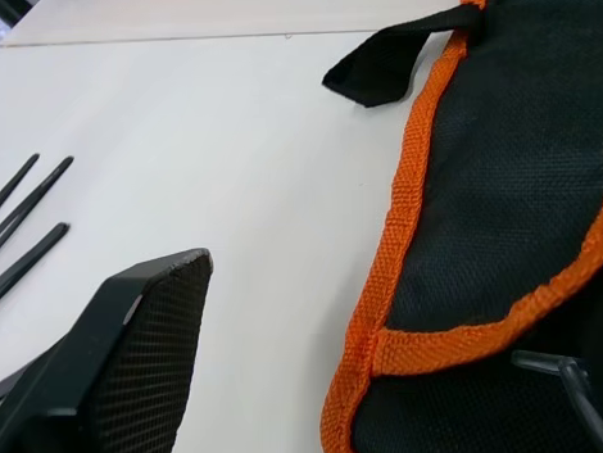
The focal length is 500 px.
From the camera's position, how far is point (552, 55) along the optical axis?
12.6cm

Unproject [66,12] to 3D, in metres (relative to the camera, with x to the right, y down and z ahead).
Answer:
(-0.241, -0.220, 0.527)

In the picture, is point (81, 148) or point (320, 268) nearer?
point (320, 268)

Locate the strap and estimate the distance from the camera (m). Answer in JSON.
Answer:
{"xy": [393, 51], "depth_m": 0.170}

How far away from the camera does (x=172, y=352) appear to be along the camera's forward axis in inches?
3.21

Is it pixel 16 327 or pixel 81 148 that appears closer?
pixel 16 327

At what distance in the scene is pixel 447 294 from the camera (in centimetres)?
10.7

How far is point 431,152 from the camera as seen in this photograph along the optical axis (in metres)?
0.14

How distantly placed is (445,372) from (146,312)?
0.06m

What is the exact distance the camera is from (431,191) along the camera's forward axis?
5.03 inches

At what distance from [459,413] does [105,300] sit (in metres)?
0.07

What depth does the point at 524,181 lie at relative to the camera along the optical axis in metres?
0.11

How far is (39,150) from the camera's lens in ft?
1.10

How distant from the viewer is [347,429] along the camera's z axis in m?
0.11

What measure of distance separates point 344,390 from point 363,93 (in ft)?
0.34

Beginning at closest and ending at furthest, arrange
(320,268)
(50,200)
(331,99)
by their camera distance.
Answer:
1. (320,268)
2. (331,99)
3. (50,200)

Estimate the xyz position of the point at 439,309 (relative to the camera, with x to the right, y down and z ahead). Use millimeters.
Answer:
(30, 18, 107)

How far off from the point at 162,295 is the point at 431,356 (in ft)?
0.19
